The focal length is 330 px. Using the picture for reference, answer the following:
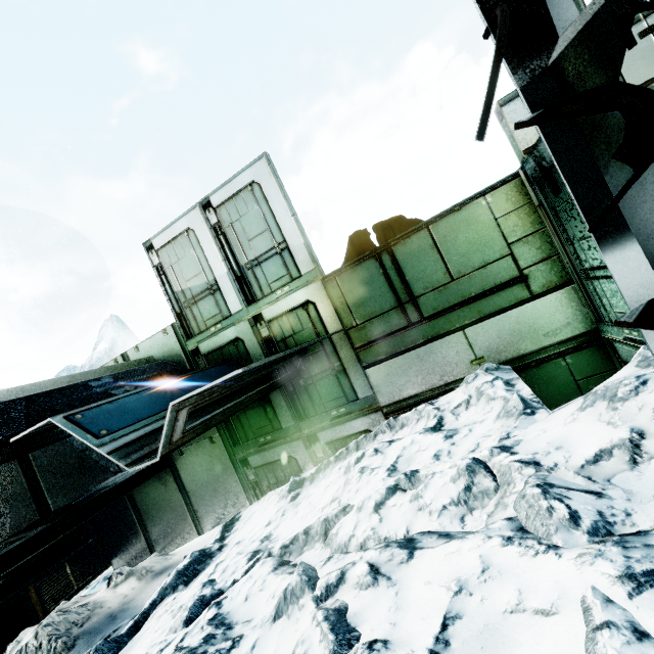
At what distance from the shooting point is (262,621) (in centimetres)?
262

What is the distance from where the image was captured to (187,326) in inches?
290

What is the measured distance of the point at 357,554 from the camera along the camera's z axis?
2611mm

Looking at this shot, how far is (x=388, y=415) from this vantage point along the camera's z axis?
5863mm

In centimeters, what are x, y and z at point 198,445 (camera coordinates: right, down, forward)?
(-297, 273, 756)

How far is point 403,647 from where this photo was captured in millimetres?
1687

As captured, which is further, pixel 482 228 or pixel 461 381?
pixel 461 381

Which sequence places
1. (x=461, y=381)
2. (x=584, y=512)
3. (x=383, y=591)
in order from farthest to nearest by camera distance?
(x=461, y=381) → (x=383, y=591) → (x=584, y=512)

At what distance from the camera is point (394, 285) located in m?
5.59

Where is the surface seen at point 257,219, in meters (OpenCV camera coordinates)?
(-1.39, -2.15, 6.51)

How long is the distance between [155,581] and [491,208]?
8746mm

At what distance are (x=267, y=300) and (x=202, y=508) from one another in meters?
5.24

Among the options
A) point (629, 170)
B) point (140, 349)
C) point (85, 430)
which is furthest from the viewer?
point (140, 349)

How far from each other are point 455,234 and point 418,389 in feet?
8.64

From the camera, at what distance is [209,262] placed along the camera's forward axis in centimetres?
694

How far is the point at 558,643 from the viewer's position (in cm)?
136

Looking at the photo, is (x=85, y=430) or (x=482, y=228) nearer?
(x=85, y=430)

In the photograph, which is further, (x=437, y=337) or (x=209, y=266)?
(x=209, y=266)

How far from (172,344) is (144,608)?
469 cm

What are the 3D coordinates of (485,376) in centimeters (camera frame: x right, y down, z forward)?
(230, 72, 474)

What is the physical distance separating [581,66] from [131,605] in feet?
27.6

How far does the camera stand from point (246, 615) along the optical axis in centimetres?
298

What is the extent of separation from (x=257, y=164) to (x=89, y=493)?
793 cm
